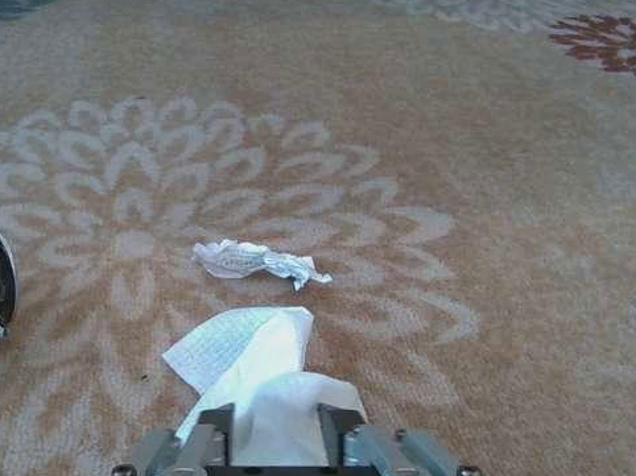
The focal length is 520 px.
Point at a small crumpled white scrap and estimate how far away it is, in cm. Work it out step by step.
Pixel: (259, 263)
Opposite edges: (194, 253), (330, 276)
Apparent span = sqrt((330 - 194)^2 + (276 - 253)^2) = 138 px
True span: about 8.9 cm
Depth = focal length * true span / apparent span = 520 * 8.9 / 138 = 33.5 cm
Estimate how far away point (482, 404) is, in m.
0.278
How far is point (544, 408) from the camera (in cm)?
27.8
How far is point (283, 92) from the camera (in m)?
0.520
